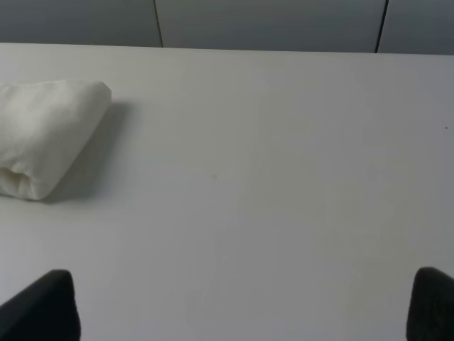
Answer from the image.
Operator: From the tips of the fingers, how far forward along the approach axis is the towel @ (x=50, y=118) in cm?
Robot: 37.8
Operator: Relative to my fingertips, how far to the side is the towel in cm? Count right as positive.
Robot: -20.3
